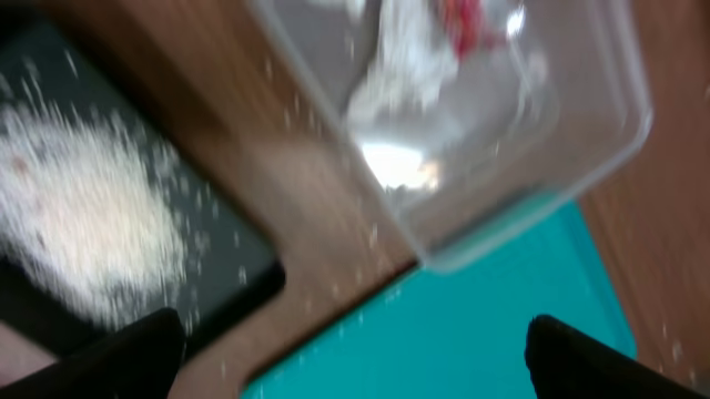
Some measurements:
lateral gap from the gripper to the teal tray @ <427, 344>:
Right: 78 millimetres
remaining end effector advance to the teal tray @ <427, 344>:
215 millimetres
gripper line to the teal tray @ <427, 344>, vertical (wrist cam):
Down: 243 millimetres
